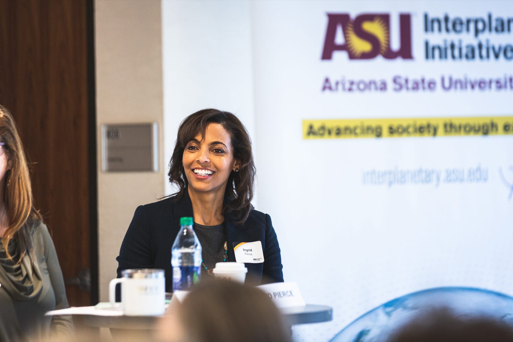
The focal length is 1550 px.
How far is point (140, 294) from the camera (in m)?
3.55
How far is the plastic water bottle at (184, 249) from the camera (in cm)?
397.5
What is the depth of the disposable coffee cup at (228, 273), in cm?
372.9
